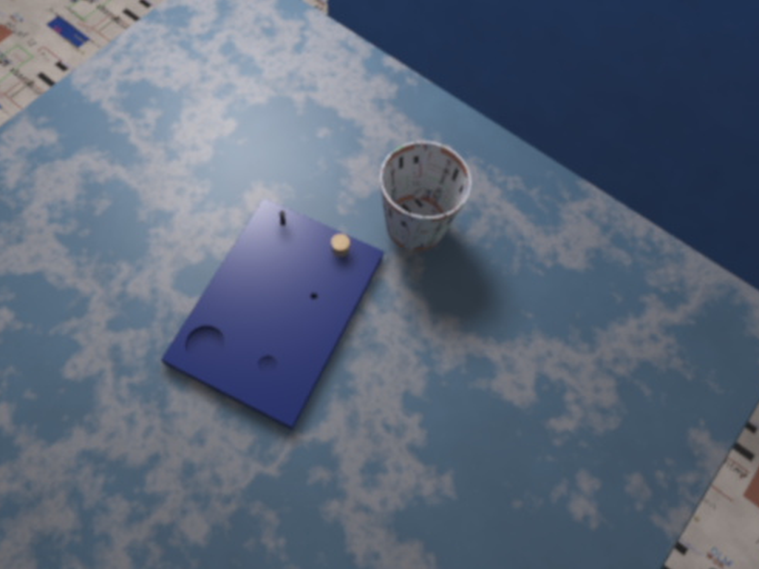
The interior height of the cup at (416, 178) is 82 mm.
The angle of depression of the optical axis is 65 deg.
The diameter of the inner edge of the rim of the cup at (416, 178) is 77 mm.
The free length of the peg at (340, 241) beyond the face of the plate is 15 mm.
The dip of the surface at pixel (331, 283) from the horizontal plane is 0 deg.
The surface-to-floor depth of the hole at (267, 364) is 4 mm.
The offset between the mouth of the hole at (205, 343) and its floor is 7 mm.
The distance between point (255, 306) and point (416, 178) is 195 mm.
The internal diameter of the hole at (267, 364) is 16 mm.
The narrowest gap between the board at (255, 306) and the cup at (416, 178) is 16 mm.
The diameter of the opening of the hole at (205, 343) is 34 mm.
